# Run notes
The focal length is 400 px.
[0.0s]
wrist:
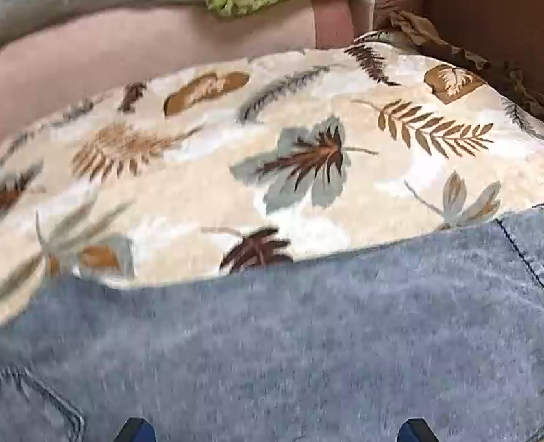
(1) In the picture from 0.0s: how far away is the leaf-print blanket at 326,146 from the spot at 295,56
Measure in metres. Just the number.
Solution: 0.339
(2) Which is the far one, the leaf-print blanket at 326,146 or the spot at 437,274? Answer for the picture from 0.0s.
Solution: leaf-print blanket at 326,146
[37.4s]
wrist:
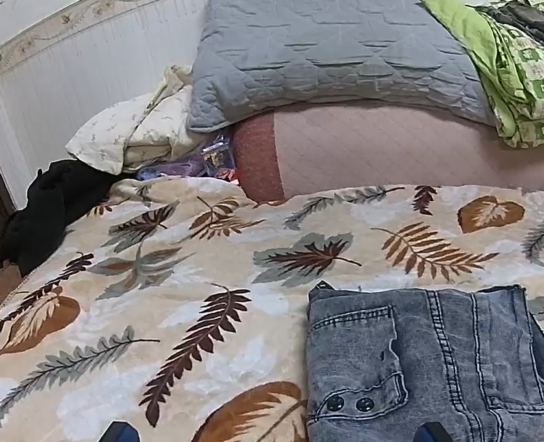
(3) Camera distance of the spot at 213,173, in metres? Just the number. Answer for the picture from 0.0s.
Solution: 0.402
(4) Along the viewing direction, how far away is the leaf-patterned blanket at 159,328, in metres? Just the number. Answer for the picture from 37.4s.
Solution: 0.464
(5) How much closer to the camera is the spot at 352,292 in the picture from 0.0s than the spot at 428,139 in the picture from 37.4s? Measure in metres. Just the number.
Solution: 0.466
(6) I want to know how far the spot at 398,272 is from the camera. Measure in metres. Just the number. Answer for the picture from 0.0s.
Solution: 0.265
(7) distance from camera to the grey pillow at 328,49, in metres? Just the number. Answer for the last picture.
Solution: 0.707
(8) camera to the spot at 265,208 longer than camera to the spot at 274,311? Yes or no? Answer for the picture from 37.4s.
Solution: Yes.
